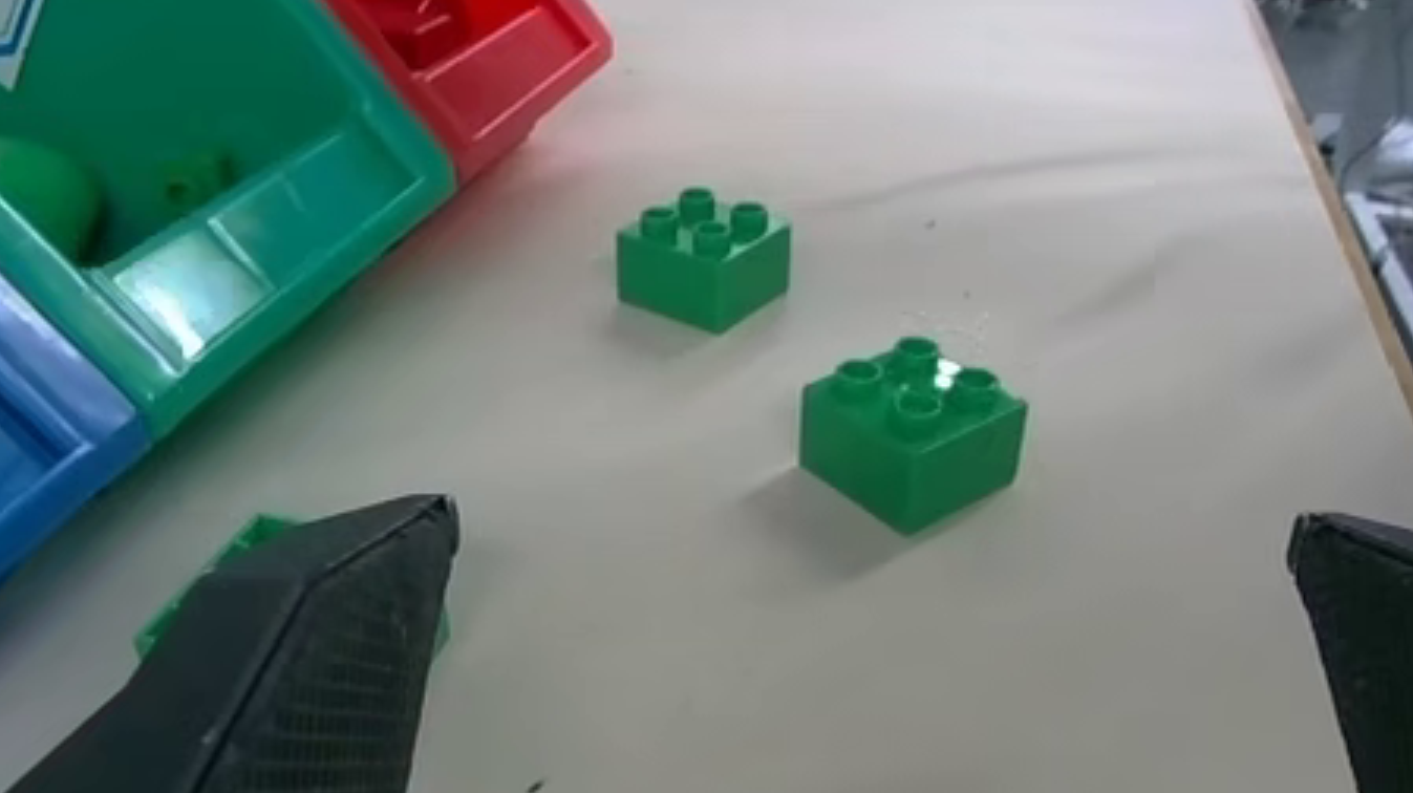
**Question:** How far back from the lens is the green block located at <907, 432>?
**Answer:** approximately 23.1 cm

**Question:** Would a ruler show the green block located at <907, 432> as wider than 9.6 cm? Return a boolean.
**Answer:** false

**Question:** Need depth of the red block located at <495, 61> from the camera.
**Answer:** approximately 34.4 cm

